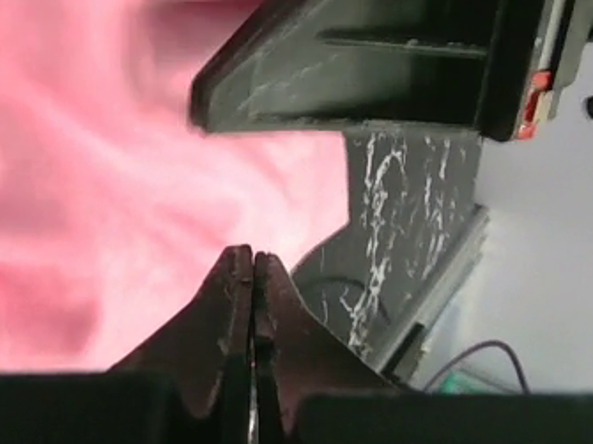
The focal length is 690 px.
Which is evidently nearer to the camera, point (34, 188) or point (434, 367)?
point (34, 188)

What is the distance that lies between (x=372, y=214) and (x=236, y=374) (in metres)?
0.45

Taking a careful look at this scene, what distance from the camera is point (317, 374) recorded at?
8.2 cm

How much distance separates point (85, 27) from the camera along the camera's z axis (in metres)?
0.15

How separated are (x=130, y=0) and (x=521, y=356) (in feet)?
3.10

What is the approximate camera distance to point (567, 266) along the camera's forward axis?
87.7cm

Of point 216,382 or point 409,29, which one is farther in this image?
point 409,29

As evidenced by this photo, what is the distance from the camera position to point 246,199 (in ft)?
0.78

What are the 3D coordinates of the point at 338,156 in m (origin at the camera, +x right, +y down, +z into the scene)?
(0.018, -0.028, 0.297)

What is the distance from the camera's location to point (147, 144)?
0.612ft

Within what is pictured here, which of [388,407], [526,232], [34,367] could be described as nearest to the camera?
[388,407]

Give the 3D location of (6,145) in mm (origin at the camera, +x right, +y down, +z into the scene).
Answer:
(-68, -18, 158)

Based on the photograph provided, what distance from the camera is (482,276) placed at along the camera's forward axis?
961mm

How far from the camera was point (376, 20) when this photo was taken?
18.1cm

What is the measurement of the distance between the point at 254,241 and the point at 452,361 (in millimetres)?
789

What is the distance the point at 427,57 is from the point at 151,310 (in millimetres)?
111

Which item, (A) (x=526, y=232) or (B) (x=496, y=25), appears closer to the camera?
(B) (x=496, y=25)

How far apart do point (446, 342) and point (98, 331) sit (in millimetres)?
785

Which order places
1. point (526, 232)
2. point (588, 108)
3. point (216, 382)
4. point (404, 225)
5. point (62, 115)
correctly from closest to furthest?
point (216, 382) → point (62, 115) → point (588, 108) → point (404, 225) → point (526, 232)

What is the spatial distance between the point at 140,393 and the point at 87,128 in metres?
0.14

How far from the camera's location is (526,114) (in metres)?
0.19

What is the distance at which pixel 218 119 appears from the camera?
16.7 centimetres

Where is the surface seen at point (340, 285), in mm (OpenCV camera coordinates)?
(32, 47, 525)
